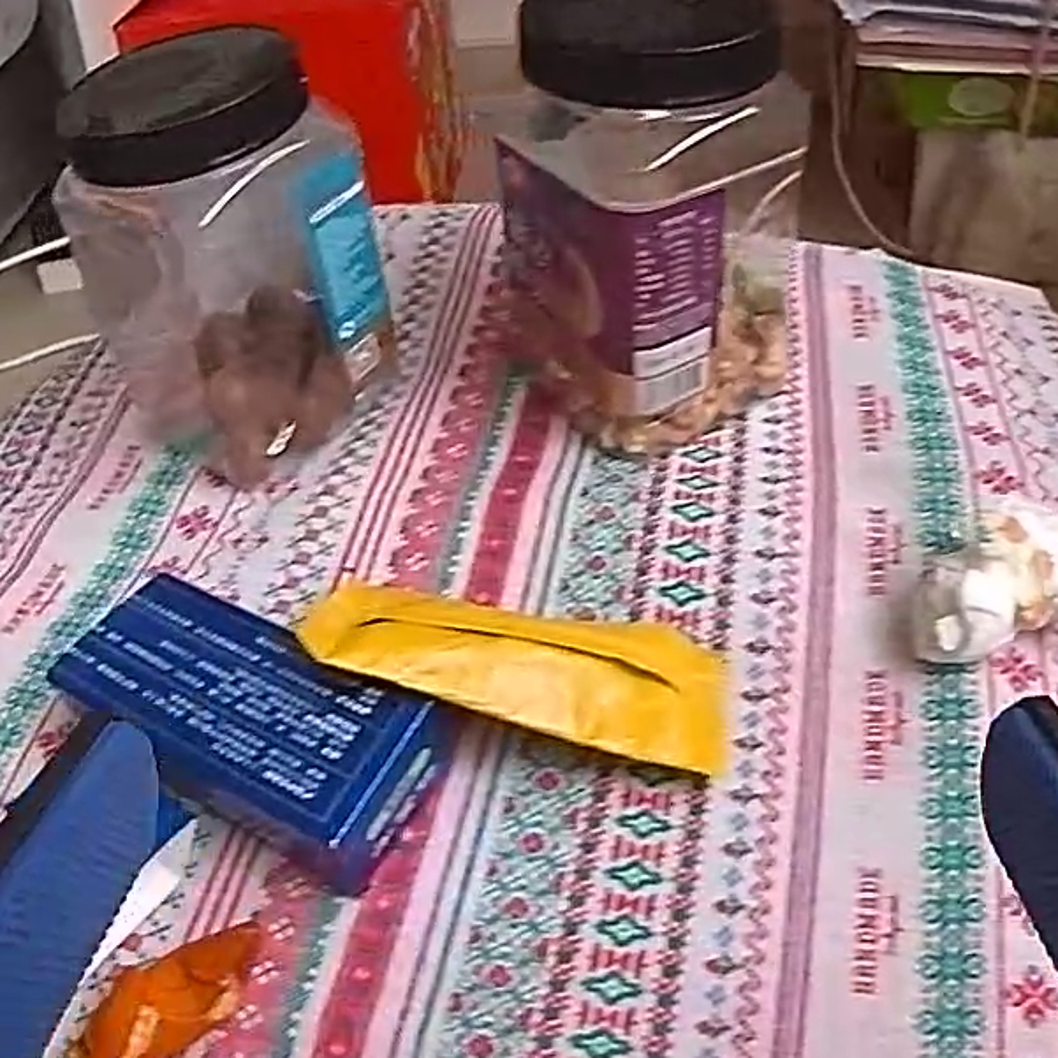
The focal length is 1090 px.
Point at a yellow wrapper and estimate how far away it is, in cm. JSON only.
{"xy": [536, 668], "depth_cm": 31.0}
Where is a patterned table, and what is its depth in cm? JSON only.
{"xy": [766, 1018], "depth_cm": 25.3}
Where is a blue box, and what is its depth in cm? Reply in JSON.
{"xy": [256, 724], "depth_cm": 28.6}
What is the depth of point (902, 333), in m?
0.463
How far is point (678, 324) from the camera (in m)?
0.387
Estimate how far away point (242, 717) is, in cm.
28.7
